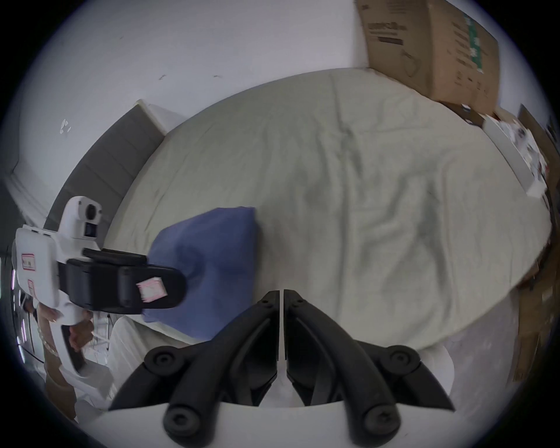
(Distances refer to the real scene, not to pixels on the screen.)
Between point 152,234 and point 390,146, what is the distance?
1.832ft

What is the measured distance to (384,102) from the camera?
0.328 m

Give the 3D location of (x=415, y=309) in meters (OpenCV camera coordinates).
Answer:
(0.150, 0.094, 0.127)

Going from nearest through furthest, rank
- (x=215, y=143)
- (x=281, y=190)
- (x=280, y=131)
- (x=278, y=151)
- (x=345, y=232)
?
(x=345, y=232) < (x=281, y=190) < (x=278, y=151) < (x=280, y=131) < (x=215, y=143)

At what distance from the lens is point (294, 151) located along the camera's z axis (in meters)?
0.304

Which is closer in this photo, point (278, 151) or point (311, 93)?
point (278, 151)

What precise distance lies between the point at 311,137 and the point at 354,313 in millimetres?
321

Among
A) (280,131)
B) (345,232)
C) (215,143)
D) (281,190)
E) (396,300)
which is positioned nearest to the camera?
(396,300)

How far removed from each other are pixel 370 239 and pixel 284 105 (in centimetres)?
49.6

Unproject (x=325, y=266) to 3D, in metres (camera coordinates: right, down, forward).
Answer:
(0.054, 0.049, 0.185)

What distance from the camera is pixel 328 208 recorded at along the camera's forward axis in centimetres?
22.1

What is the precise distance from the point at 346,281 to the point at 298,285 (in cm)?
5.5

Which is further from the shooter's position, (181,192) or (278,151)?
(181,192)

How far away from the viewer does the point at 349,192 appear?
223mm

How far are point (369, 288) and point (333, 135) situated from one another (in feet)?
0.943

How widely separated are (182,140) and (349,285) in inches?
32.58

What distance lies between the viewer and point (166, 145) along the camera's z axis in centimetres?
71.2

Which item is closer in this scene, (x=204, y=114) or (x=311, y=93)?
(x=311, y=93)

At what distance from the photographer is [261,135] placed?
1.236 feet

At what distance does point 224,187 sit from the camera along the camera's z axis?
31.5cm

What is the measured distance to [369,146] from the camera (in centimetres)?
25.6

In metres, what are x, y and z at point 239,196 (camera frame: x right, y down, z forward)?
(-0.073, -0.050, 0.288)

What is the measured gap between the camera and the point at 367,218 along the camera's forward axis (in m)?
0.196
